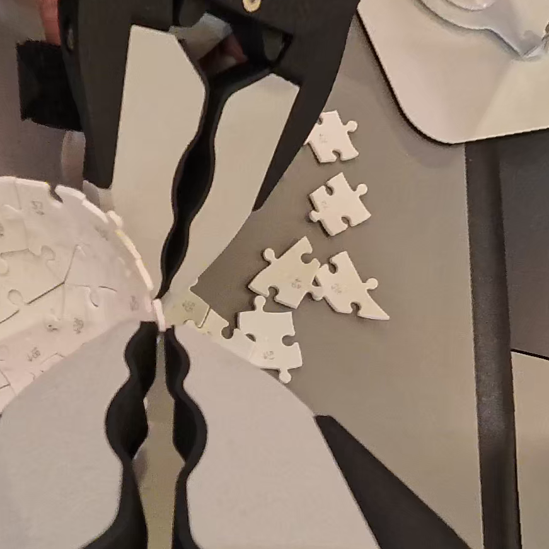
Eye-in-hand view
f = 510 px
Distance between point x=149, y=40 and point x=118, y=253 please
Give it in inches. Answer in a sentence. The distance is about 2.1 inches.
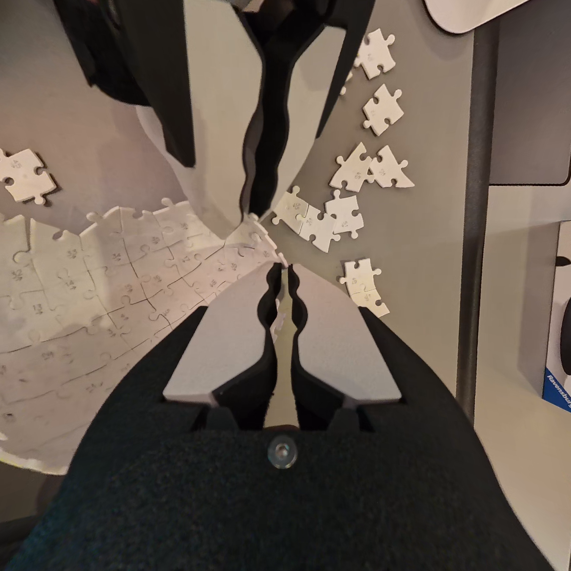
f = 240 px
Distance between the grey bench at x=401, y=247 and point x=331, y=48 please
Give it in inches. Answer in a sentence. The distance is about 6.3 inches.
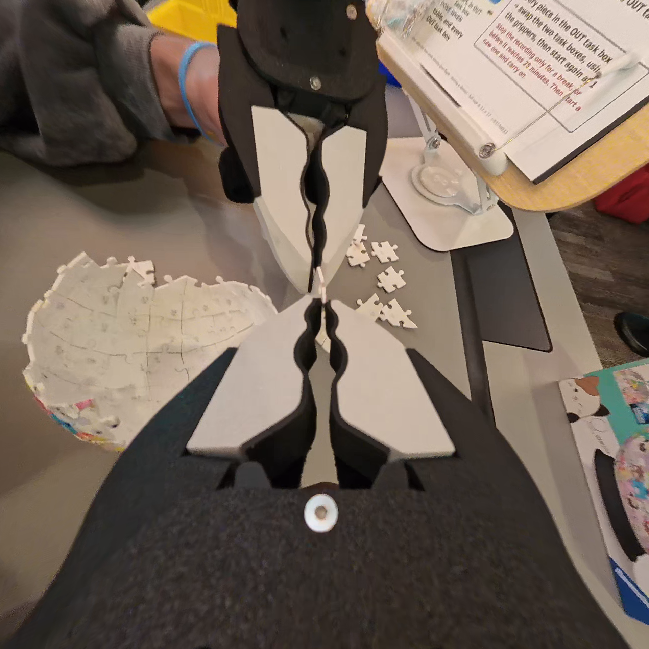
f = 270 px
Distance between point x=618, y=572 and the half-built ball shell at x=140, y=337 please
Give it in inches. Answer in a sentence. The distance is about 17.1 inches.
